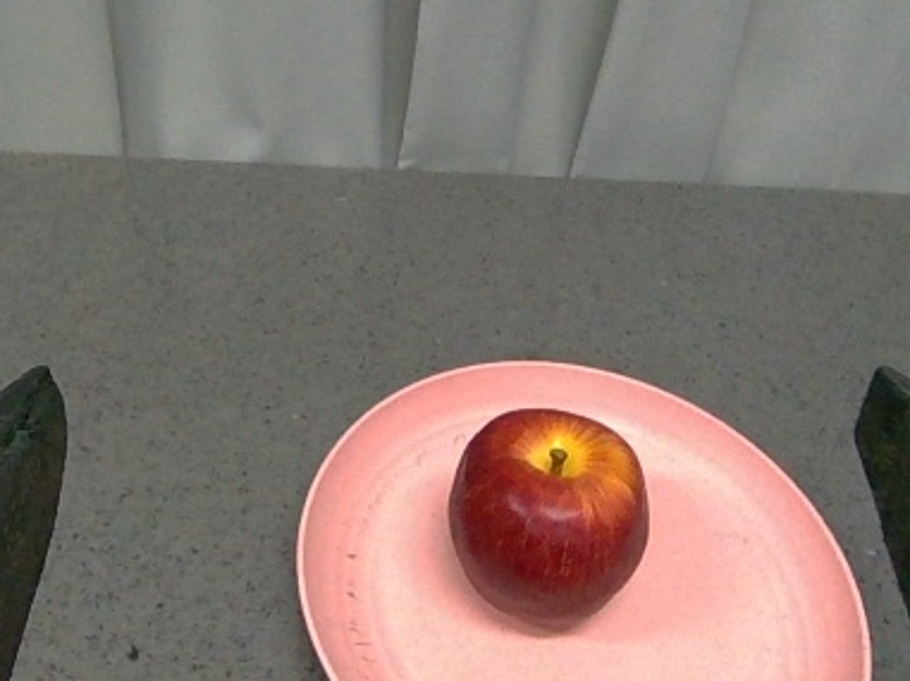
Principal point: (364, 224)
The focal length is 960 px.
Determine the vector, in meters, from the camera's origin to the apple, with components along x right, y down, z forward.
Answer:
(0.069, 0.099, 0.355)
